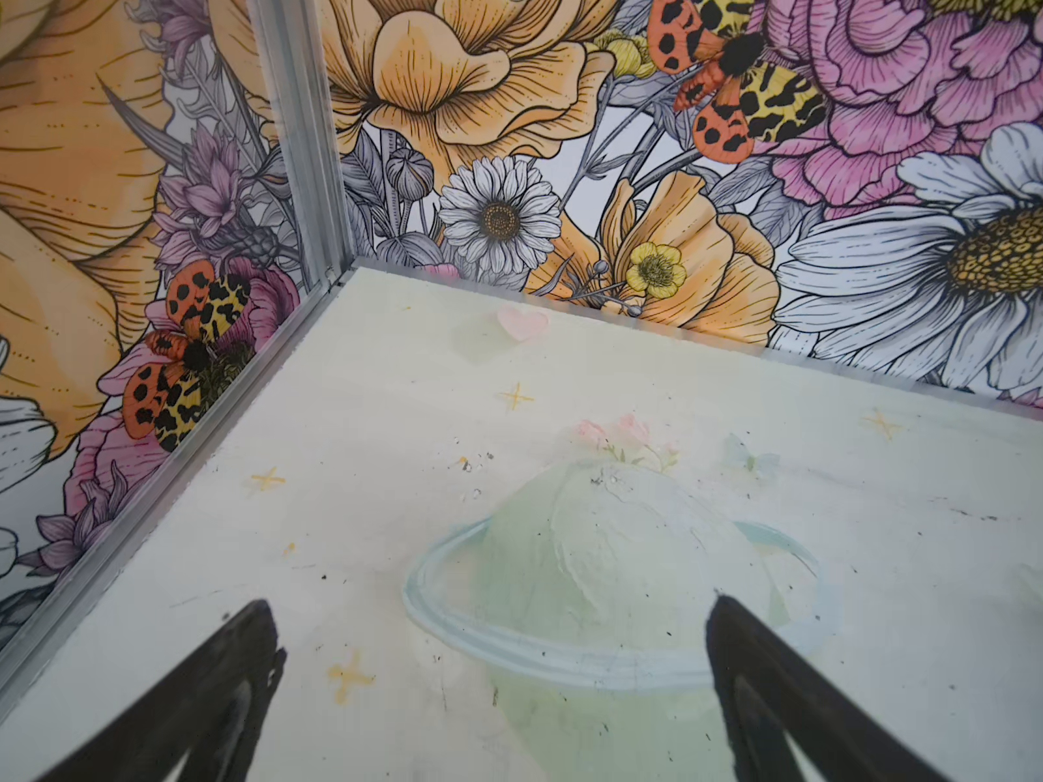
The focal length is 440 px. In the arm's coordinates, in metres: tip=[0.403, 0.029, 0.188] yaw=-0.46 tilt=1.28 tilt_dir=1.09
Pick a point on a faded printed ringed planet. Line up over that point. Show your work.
Faded printed ringed planet: pixel (622, 575)
Going straight down, the gripper lands at: (469, 769)
Offset right in the picture ≈ 0.096 m
Offset up in the picture ≈ 0.091 m
Picture right, in the arm's axes = (cos(yaw), sin(yaw)) = (cos(-0.46), sin(-0.46)) = (0.896, -0.444)
Picture up, in the arm's axes = (-sin(yaw), cos(yaw)) = (0.444, 0.896)
Move = offset right × picture right + offset up × picture up = 0.096 × (0.896, -0.444) + 0.091 × (0.444, 0.896) = (0.126, 0.039) m
New position = tip + move = (0.403, 0.029) + (0.126, 0.039) = (0.529, 0.068) m
Length of the move = √(0.126² + 0.039²) = 0.132 m
Lined up before moving (within 0.02 m)? 0.132 ≥ 0.02, so no
